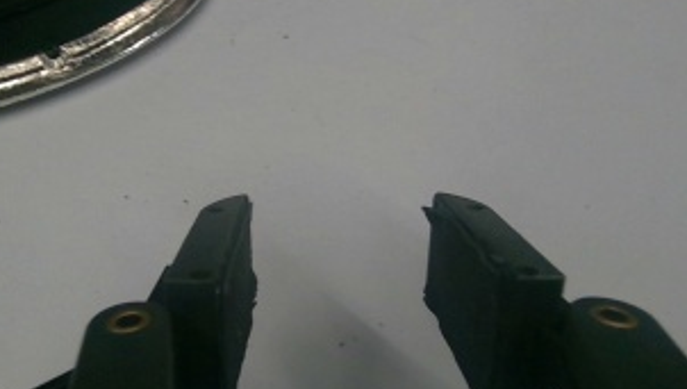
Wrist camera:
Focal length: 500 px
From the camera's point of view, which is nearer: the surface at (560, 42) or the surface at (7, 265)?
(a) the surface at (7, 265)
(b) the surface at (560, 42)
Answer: (a)
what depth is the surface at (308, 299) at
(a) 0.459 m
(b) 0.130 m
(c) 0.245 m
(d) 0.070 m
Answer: (b)
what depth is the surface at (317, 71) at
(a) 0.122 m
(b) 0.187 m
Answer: (b)
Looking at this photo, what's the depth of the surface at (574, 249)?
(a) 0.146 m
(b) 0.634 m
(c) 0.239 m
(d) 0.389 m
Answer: (a)
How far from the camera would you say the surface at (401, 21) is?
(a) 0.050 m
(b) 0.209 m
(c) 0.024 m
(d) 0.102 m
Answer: (b)
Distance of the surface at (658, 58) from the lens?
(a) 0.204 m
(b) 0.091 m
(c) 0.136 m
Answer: (a)
